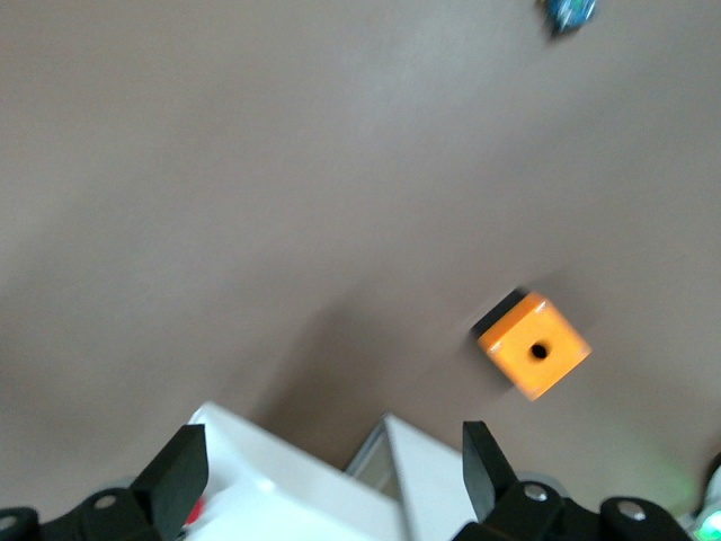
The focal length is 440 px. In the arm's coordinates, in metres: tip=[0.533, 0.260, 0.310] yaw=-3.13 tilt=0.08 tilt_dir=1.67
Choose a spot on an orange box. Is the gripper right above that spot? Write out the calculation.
Orange box: pixel (526, 337)
Spot straight below the gripper: (348, 270)
Gap right in the image ≈ 0.176 m
Gap up in the image ≈ -0.060 m
Image right, in the arm's axes = (cos(yaw), sin(yaw)) = (cos(-3.13), sin(-3.13)) = (-1.000, -0.012)
Image up, in the arm's axes = (-sin(yaw), cos(yaw)) = (0.012, -1.000)
Move = gap right × image right + gap up × image up = 0.176 × (-1.000, -0.012) + (-0.060) × (0.012, -1.000) = (-0.177, 0.058) m
Target = tip + move = (0.533, 0.260) + (-0.177, 0.058) = (0.356, 0.318) m
Length of the move = √((-0.177)² + 0.058²) = 0.186 m
Lined up (within 0.02 m)? 0.186 ≥ 0.02, so no
